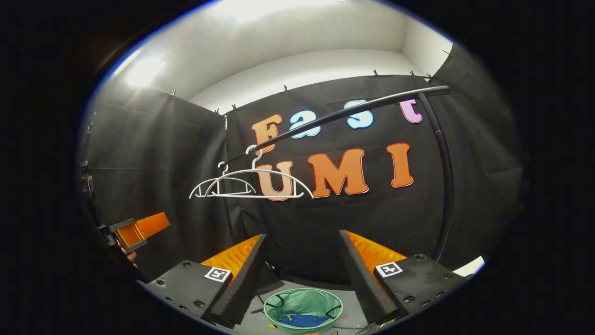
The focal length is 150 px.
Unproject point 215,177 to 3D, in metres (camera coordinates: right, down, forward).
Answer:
(-0.766, 0.068, 1.227)

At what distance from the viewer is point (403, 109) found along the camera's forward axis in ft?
2.538

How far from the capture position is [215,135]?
1.305 meters

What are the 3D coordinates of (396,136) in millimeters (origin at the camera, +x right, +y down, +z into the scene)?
(647, -262, 806)

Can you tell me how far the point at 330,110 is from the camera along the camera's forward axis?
100.1cm

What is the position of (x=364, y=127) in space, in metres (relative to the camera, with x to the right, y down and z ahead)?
(0.446, -0.332, 0.899)

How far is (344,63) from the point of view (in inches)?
45.71

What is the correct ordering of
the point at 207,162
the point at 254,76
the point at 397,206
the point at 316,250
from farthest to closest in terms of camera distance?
the point at 254,76 > the point at 207,162 > the point at 316,250 > the point at 397,206

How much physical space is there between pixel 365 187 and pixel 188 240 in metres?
1.376

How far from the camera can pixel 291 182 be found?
1.060 meters

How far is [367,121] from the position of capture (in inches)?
35.05

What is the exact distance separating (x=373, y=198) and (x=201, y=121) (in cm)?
162.8

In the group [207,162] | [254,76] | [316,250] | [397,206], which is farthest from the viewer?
[254,76]

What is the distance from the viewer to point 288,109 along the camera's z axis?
1.143 meters

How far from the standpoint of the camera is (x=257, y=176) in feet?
3.940

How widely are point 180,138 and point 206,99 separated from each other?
1.632 m

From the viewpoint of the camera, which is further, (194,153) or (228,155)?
(228,155)

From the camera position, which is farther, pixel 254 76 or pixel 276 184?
pixel 254 76

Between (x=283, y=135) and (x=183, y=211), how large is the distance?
107.4 centimetres

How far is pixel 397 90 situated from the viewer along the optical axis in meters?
0.775

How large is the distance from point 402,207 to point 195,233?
5.013 ft

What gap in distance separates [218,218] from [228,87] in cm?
204.6

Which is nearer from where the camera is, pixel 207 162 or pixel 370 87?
pixel 370 87
